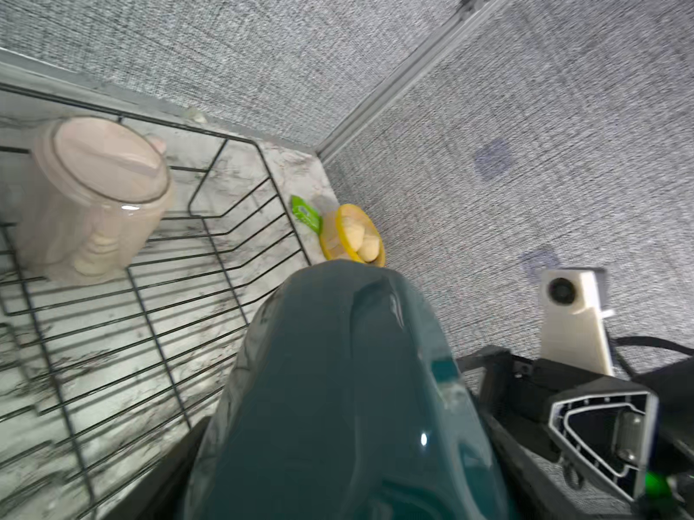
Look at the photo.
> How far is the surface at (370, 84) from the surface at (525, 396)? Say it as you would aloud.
Twenty-seven inches.
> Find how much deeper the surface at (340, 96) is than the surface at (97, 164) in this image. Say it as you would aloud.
Nineteen inches.
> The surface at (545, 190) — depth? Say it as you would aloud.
Twenty-three inches.
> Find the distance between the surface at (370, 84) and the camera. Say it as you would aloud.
Twenty-eight inches.
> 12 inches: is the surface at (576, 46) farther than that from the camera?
Yes.
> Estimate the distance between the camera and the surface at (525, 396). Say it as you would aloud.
Nine inches.
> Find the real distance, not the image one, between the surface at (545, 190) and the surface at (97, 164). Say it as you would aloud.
Twenty-seven inches.
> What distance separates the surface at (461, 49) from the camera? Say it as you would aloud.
Twenty-five inches.
